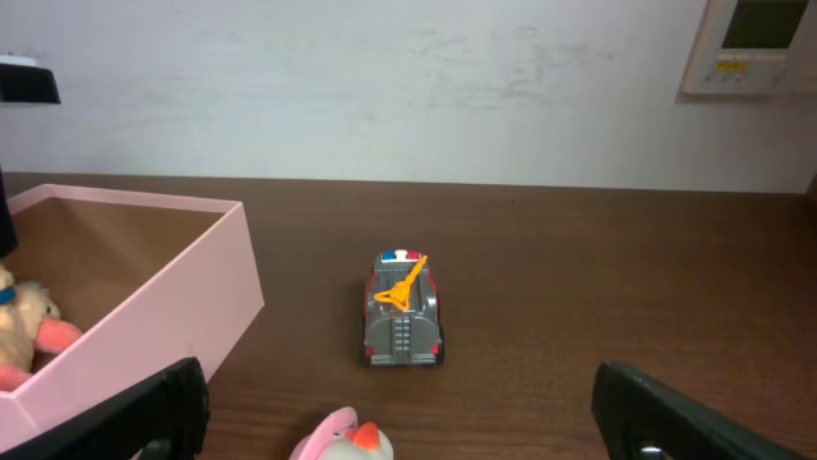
Prompt: Say whether the arm needs to shift left or right to align with the box located at x=141, y=257.
Response: left

Prompt: With depth held fixed, what translation aligns the gripper with the pink-and-white duck toy located at x=338, y=441 in mm?
Response: 36 millimeters to the left, 125 millimeters down

Prompt: I want to know how far the pink-and-white duck toy located at x=338, y=441 is from the camera. Use mm.
Response: 222 millimeters

Prompt: Forward gap along the tool axis between gripper tips and the box located at x=141, y=257 in mm?
Response: 243 millimeters

